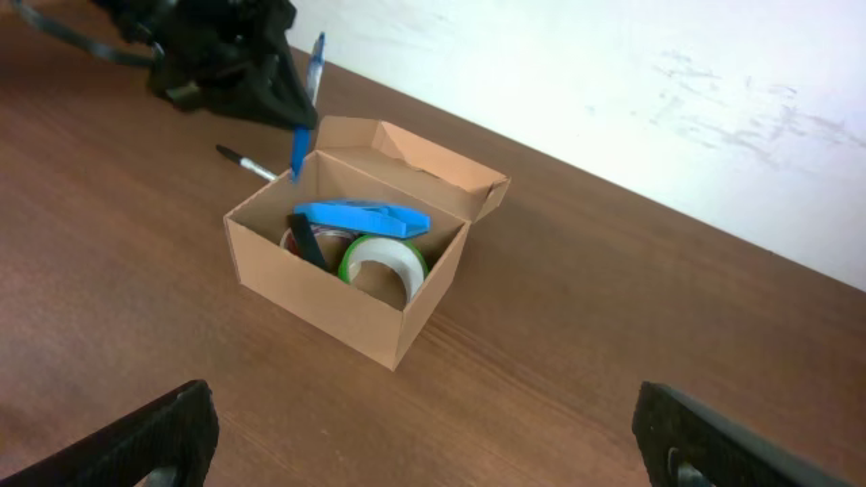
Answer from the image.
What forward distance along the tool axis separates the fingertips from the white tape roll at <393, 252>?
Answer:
13.4 inches
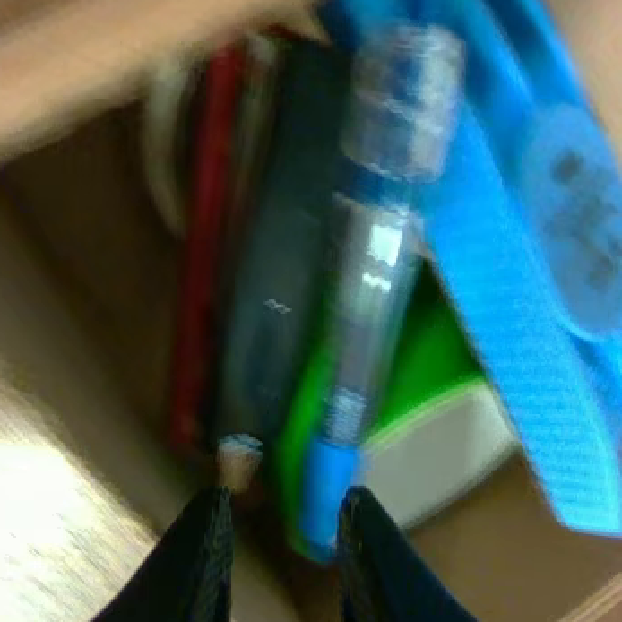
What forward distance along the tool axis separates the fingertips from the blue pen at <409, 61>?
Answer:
1.4 inches
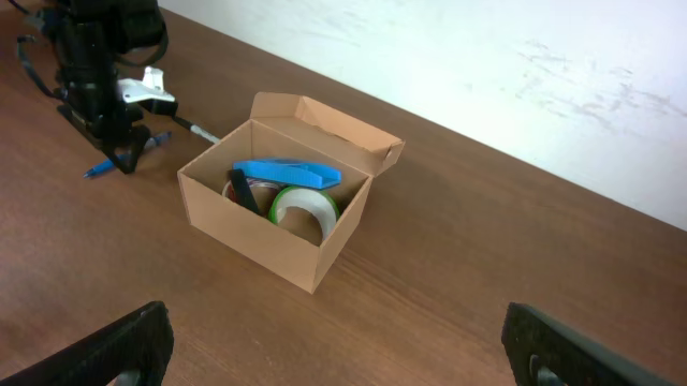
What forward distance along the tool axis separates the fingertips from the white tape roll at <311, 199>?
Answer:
13.5 inches
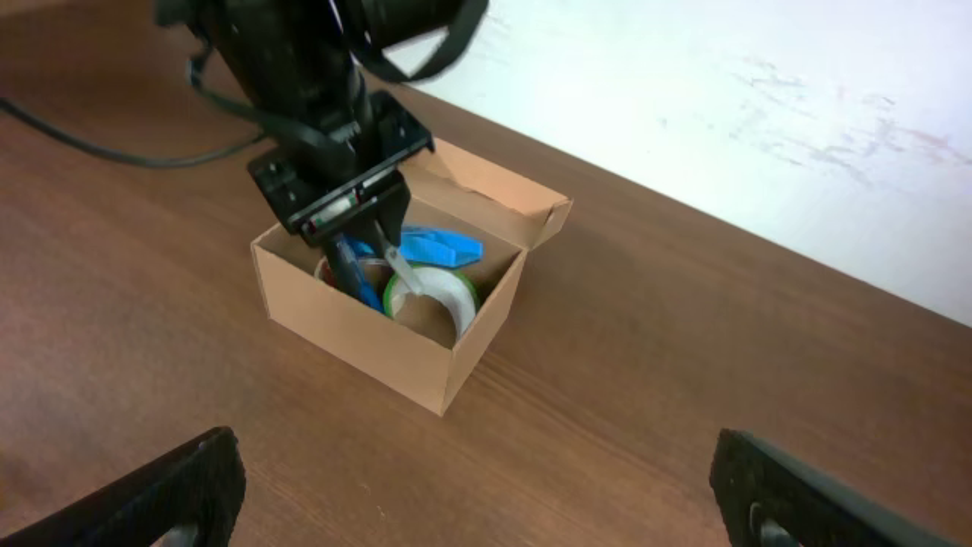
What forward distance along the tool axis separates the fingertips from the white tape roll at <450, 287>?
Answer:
13.4 inches
